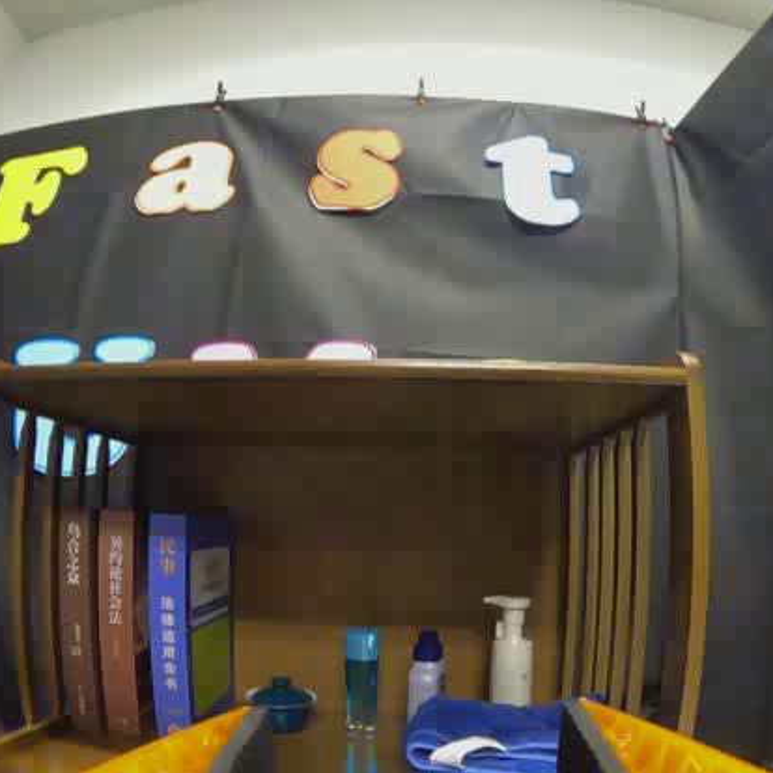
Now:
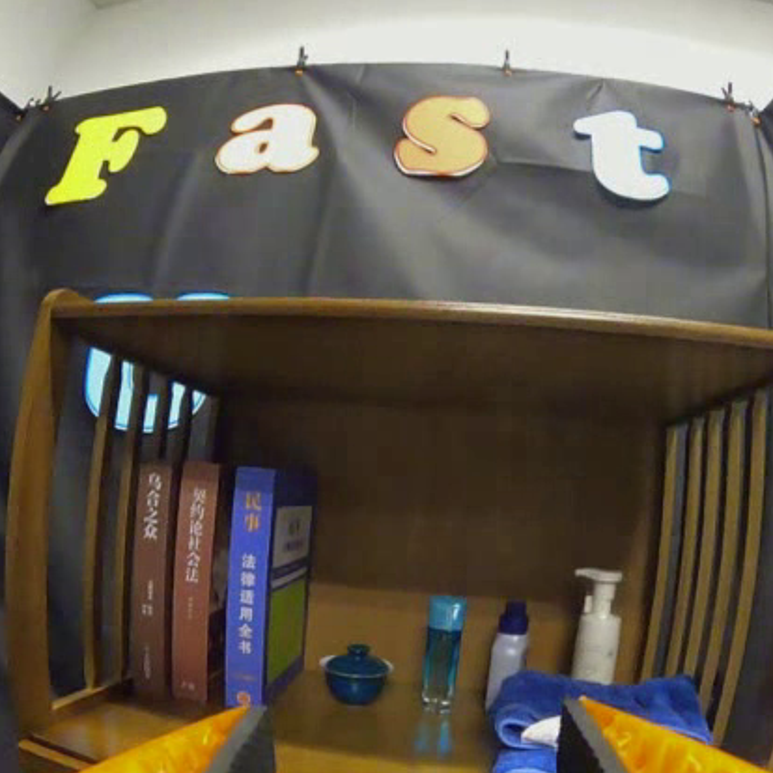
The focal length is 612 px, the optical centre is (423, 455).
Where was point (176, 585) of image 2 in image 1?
[101, 627]
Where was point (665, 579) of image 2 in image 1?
[575, 602]
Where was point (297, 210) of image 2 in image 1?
[214, 249]
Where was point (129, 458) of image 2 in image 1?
[49, 507]
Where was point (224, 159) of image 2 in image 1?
[143, 200]
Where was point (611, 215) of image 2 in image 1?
[521, 242]
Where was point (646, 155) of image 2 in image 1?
[558, 180]
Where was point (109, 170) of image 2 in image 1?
[32, 213]
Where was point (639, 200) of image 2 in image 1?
[549, 226]
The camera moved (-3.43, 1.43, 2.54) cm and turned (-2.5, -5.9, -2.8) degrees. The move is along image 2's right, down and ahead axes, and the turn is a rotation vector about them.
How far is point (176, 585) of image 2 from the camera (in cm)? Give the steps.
Match in image 1: (101, 627)
Lens distortion: too large to triangulate
Depth ≈ 52.7 cm
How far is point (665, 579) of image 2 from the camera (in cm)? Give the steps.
Match in image 1: (575, 602)
Lens distortion: too large to triangulate
Depth ≈ 62.6 cm
